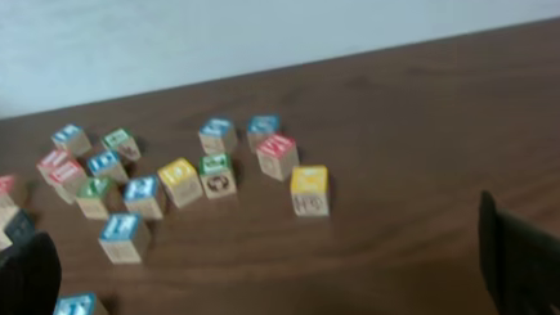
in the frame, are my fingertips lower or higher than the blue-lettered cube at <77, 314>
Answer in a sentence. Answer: The fingertips are higher in the frame.
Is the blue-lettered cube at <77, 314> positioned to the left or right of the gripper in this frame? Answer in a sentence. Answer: Horizontally, the blue-lettered cube at <77, 314> is offset from the gripper to the left.
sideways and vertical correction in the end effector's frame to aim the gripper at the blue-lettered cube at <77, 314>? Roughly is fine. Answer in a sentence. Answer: In the gripper's own frame, pointing the fingers straight at the blue-lettered cube at <77, 314> calls for a shift of 13 centimetres to the left and 19 centimetres down.
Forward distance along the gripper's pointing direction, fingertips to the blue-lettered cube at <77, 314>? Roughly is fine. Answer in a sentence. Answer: The along-axis distance from the fingertips to the blue-lettered cube at <77, 314> works out to 14 centimetres.
